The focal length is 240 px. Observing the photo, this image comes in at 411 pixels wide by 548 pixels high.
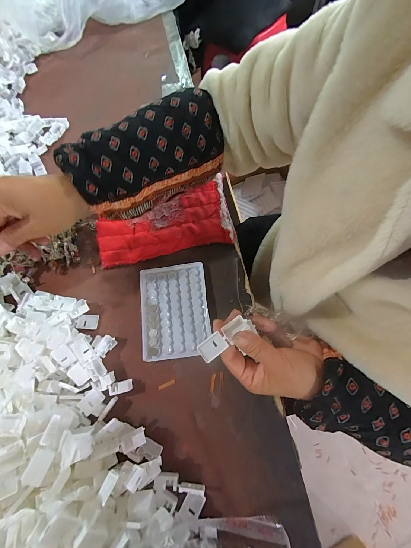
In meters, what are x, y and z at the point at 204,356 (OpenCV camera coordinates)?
(-0.001, 0.080, 0.235)

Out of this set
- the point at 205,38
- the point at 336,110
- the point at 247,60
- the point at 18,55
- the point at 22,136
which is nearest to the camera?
the point at 336,110

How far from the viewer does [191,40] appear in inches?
41.52

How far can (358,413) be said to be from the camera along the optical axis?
0.747 ft

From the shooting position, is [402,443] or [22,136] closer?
[402,443]

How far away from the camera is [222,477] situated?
0.886 ft

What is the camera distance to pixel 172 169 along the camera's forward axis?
0.917 feet

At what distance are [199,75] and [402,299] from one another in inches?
58.52

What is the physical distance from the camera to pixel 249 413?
291 millimetres

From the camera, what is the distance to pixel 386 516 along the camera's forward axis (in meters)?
0.774

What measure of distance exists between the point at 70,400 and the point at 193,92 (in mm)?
389

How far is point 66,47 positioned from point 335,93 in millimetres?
723

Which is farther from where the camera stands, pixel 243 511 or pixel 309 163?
pixel 243 511

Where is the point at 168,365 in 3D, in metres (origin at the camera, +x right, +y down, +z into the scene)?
(-0.048, 0.121, 0.317)

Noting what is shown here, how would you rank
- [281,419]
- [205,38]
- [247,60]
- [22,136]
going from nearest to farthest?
[247,60] → [281,419] → [22,136] → [205,38]

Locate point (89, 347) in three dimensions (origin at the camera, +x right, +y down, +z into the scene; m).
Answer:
(-0.149, 0.095, 0.308)

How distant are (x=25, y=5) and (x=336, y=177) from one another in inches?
33.86

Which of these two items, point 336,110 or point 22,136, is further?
point 22,136

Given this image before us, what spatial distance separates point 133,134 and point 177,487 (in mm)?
383

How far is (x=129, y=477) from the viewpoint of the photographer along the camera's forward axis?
24.3 cm

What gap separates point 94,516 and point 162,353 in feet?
0.521

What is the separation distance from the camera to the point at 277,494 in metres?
0.264

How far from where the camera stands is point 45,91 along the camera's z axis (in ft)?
1.839
